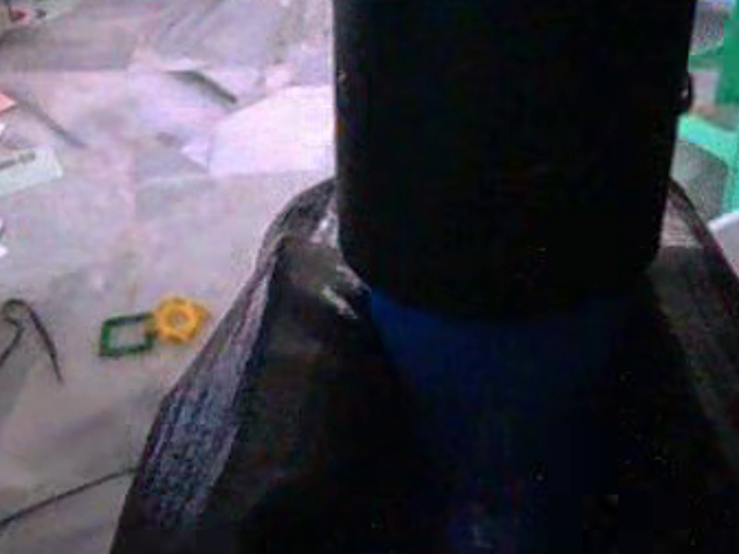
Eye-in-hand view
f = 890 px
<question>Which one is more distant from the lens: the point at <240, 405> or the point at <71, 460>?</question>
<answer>point at <71, 460></answer>
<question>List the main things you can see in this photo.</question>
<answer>Large dark gripper-like object, yellow ring-shaped piece, green square frame, thin dark cords, papers, green plastic furniture</answer>
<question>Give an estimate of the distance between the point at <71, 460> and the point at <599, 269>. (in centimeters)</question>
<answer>108</answer>
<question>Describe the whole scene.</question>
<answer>A large, very dark object, probably part of the gripper or its mount, fills the middle and right of the view. To its left is a pale, marbled surface with two small colourful pieces, some thin dark cords and what look like scattered papers. The image is dim and blurry, and part of something green shows at the right edge.</answer>
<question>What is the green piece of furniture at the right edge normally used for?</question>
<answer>Most likely for sitting on</answer>
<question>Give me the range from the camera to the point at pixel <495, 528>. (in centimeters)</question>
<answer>7</answer>
